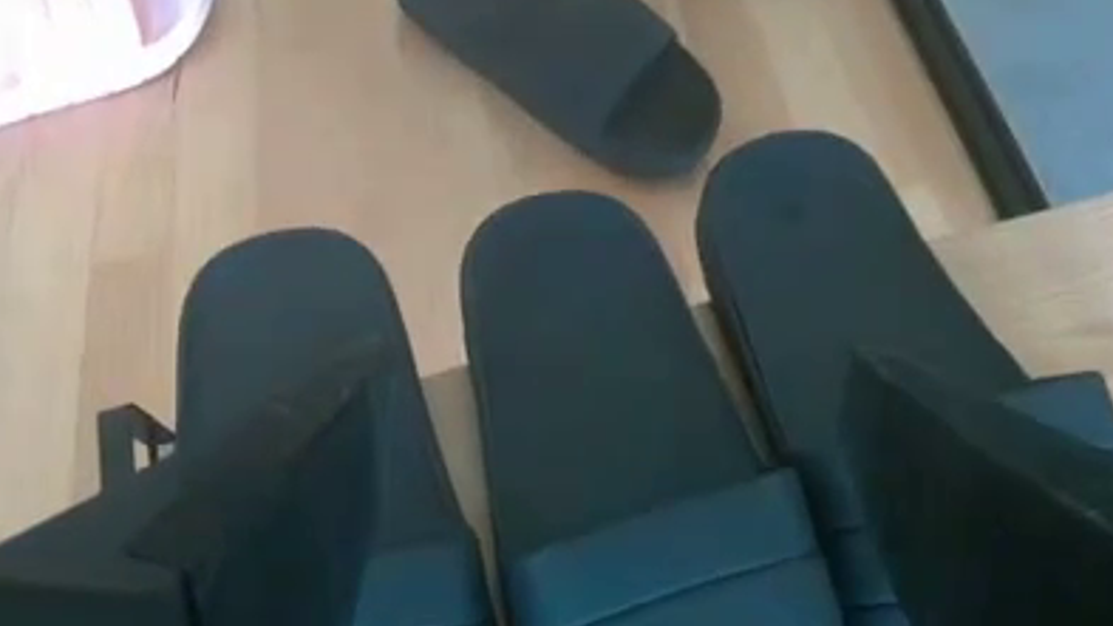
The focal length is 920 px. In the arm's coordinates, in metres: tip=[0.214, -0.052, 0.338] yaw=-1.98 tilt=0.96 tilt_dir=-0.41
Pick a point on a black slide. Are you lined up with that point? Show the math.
Black slide: pixel (672, 610)
Spot straight below the gripper: (588, 623)
Error right in the image ≈ 0.019 m
Error up in the image ≈ 0.003 m
Image right, in the arm's axes = (cos(yaw), sin(yaw)) = (cos(-1.98), sin(-1.98)) = (-0.398, -0.917)
Image up, in the arm's axes = (-sin(yaw), cos(yaw)) = (0.917, -0.398)
Move = error right × image right + error up × image up = 0.019 × (-0.398, -0.917) + 0.003 × (0.917, -0.398) = (-0.005, -0.019) m
Target = tip + move = (0.214, -0.052) + (-0.005, -0.019) = (0.209, -0.071) m
Length of the move = √((-0.005)² + (-0.019)²) = 0.01965 m
Lined up (within 0.02 m)? 0.01965 < 0.02, so yes
